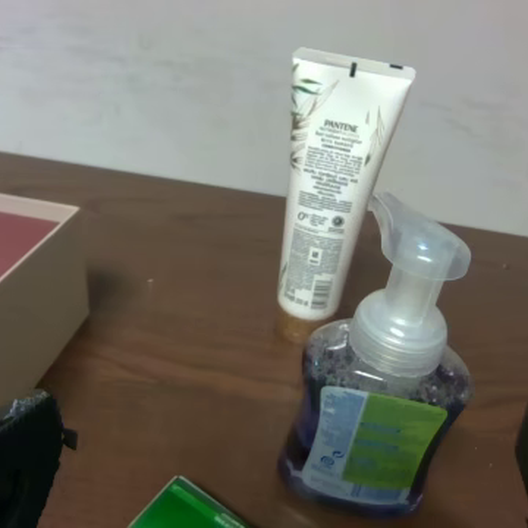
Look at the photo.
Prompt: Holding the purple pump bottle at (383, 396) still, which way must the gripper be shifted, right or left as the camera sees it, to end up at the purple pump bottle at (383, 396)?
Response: right

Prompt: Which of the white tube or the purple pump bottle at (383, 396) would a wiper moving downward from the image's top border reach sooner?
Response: the white tube

